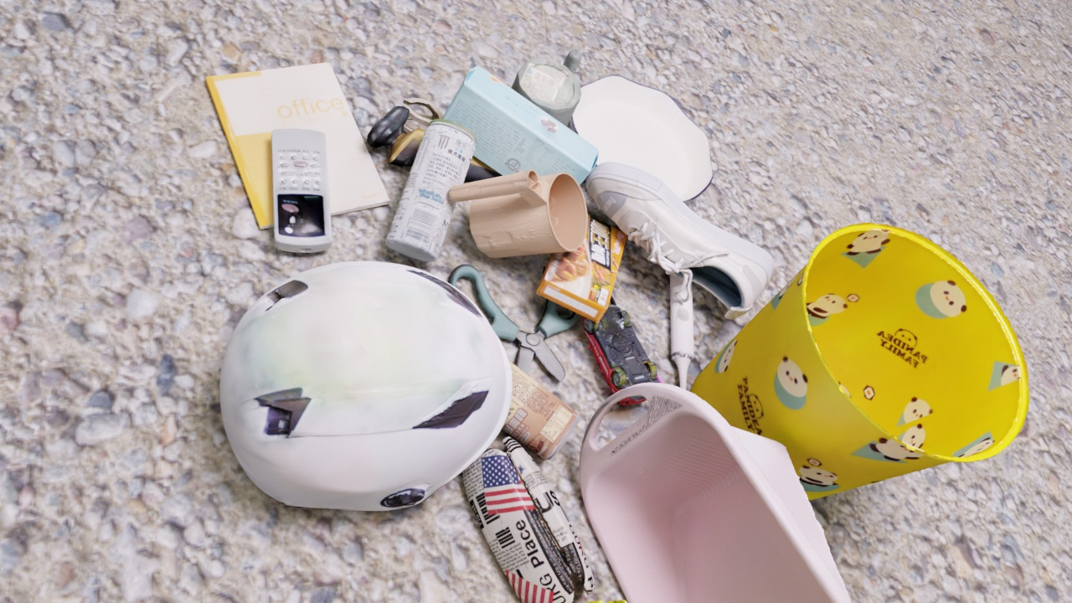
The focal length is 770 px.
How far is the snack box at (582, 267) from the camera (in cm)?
87.0
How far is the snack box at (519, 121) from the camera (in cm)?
87.7
